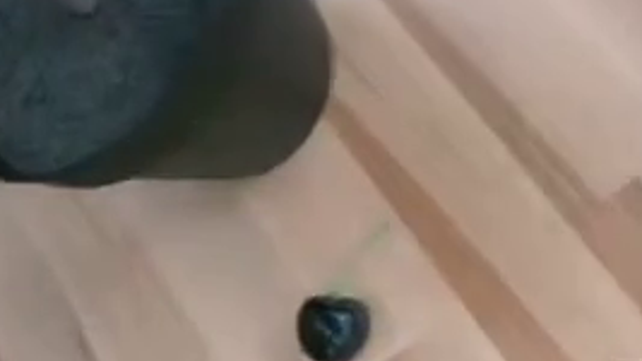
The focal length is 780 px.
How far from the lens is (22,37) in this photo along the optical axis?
9.88 inches

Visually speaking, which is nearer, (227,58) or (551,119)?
(227,58)

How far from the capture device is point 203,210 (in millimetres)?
313

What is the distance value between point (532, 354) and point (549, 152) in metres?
0.07

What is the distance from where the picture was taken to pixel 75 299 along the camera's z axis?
333mm

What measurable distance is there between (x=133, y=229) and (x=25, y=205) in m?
0.06

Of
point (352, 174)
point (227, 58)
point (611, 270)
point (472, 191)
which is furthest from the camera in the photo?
point (352, 174)

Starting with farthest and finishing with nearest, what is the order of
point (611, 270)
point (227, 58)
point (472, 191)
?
point (472, 191)
point (611, 270)
point (227, 58)

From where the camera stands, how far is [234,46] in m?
0.21

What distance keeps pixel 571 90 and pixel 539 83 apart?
0.036 feet

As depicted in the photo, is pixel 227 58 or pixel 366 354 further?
pixel 366 354

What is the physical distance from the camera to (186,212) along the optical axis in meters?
0.32

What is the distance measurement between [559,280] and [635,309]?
2.6 centimetres

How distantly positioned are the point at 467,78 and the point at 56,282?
0.19m

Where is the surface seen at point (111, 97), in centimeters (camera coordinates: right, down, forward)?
(-5.8, -2.3, 23.0)

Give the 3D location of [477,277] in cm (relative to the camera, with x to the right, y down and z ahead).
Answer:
(5.3, 3.3, 25.9)

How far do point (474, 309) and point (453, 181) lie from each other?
45 millimetres

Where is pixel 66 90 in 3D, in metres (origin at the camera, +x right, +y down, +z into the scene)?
(-0.073, -0.025, 0.239)

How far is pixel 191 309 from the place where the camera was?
1.009 feet

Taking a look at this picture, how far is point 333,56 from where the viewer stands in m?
0.30

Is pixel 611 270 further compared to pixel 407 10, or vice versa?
pixel 407 10

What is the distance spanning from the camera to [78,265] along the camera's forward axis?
336 millimetres

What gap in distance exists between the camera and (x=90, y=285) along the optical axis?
331 millimetres
